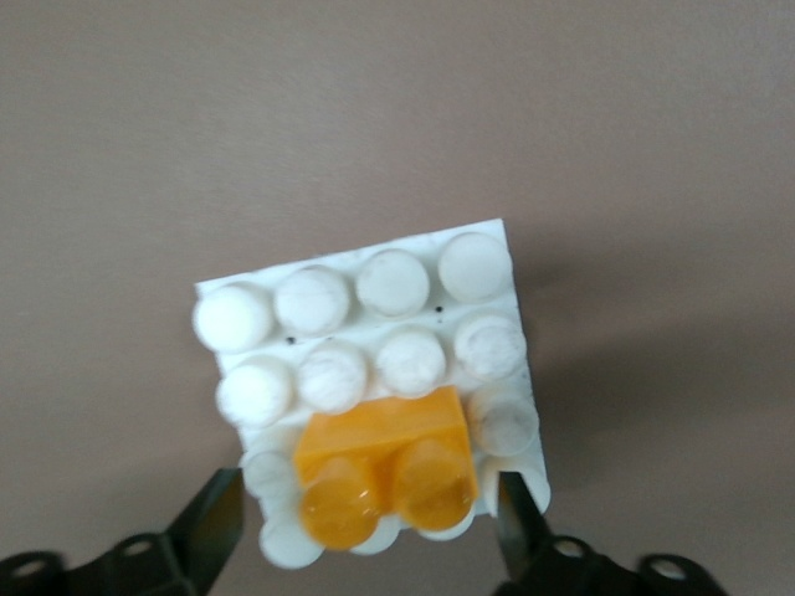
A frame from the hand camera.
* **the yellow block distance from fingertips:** 1.2cm
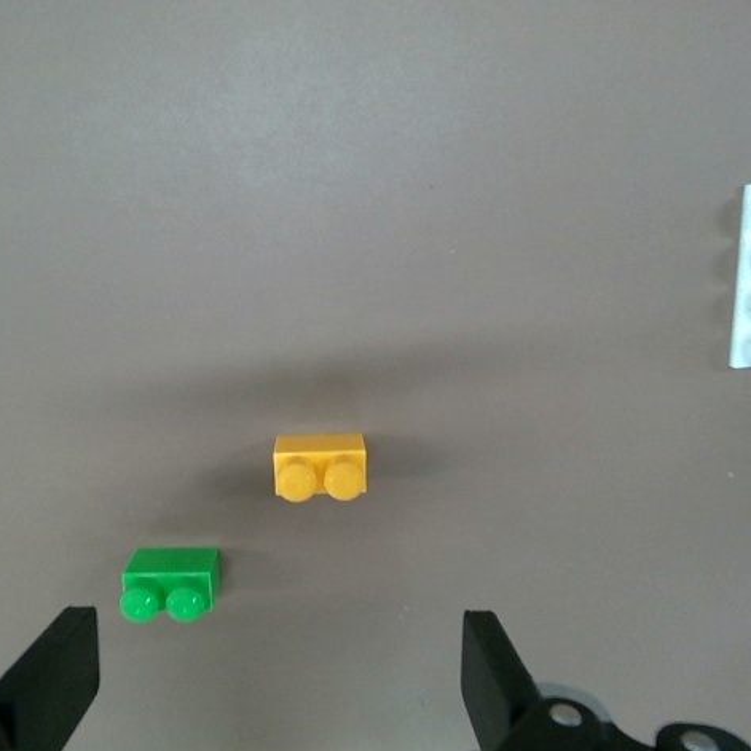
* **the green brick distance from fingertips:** 29.4cm
